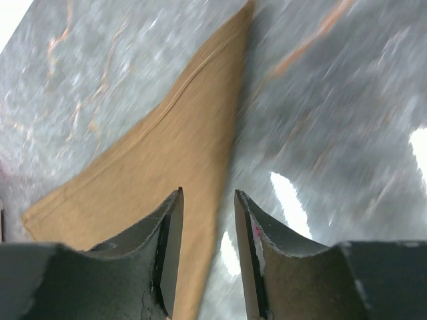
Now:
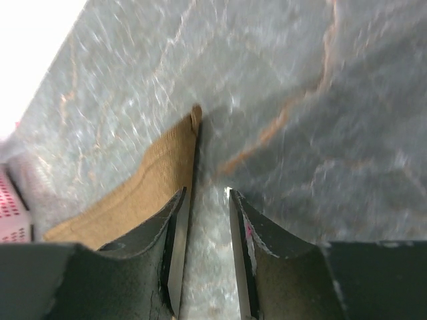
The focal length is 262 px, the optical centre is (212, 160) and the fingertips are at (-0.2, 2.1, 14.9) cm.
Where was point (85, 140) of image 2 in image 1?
[84, 85]
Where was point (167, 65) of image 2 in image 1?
out of view
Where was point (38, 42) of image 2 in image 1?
out of view
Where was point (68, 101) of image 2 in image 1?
[59, 43]
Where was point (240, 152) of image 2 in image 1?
[297, 46]
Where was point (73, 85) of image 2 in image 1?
[67, 21]
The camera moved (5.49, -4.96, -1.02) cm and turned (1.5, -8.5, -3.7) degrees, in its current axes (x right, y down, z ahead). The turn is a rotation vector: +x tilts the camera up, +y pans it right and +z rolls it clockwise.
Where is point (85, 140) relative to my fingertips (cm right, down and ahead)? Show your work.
Match in image 1: (84, 85)
Lens distortion: small
With the camera's turn undone = (84, 85) rotated by (-1.5, 8.5, 3.7) degrees = (134, 90)
Parallax in y = 90 - 140 = -50 px
Pixels from centre = 90 - 160 = -70 px
Depth = (focal length × move down - pixels from centre × move ahead) / parallax = (262 × (-4.96) - (-70) × (-1.02)) / (-50) = (-1299.52 - 71.4) / (-50) = -1370.92 / (-50) = 27.4 cm
Right of the camera = (x - centre x) × depth / focal length = (85 - 212) × 27.4 / 262 = -13.3 cm
Down from the camera = (y - centre y) × depth / focal length = (140 - 160) × 27.4 / 262 = -2.1 cm
From the fingertips = (right, down, depth) - fingertips = (-13.3, -2.1, 27.4) - (-0.2, 2.1, 14.9) = (-13.1, -4.2, 12.5) cm
Between the fingers? no
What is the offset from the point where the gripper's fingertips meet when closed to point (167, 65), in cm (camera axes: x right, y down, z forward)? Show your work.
Match in image 1: out of view, so can't triangulate
Estimated depth ≈ 16.8 cm
Right of the camera = (x - centre x) × depth / focal length = (167 - 212) × 16.8 / 262 = -2.9 cm
Down from the camera = (y - centre y) × depth / focal length = (65 - 160) × 16.8 / 262 = -6.1 cm
From the fingertips = (right, down, depth) - fingertips = (-2.9, -6.1, 16.8) - (-0.2, 2.1, 14.9) = (-2.7, -8.2, 1.9) cm
Between the fingers? no
